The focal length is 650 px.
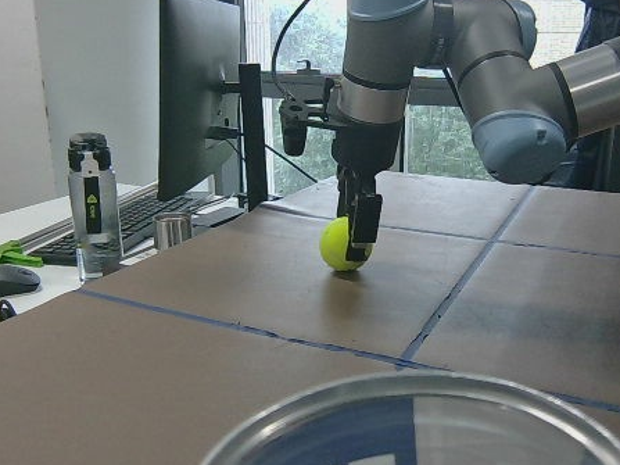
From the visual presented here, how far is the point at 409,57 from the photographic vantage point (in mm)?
614

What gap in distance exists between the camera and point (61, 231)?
4.271ft

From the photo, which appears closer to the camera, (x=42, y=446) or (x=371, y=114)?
(x=42, y=446)

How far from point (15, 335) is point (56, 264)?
0.527 metres

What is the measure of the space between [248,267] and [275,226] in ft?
0.615

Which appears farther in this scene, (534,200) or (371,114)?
(534,200)

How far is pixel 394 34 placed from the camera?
595 millimetres

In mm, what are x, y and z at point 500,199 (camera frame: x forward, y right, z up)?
(1161, 348, 61)

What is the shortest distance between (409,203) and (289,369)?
617mm

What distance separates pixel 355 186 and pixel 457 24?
20.0cm

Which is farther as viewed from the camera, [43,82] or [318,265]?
[43,82]

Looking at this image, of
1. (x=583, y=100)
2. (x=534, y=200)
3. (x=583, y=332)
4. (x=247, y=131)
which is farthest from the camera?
(x=247, y=131)

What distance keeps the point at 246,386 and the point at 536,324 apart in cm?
30.5

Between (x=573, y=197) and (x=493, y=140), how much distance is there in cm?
69.1

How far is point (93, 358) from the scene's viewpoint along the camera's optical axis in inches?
23.66

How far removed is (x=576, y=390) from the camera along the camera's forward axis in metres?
0.526

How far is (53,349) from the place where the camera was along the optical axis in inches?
24.44

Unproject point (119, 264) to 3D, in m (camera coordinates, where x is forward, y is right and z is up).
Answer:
(1.036, -0.297, -0.050)

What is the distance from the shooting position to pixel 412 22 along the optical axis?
0.591 metres

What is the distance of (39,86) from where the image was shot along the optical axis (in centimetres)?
227.6

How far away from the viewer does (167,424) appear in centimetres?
49.8

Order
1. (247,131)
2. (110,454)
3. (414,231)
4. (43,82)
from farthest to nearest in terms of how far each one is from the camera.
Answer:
(43,82) → (247,131) → (414,231) → (110,454)

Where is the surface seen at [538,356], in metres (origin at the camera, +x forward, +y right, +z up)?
(0.584, 0.211, -0.114)
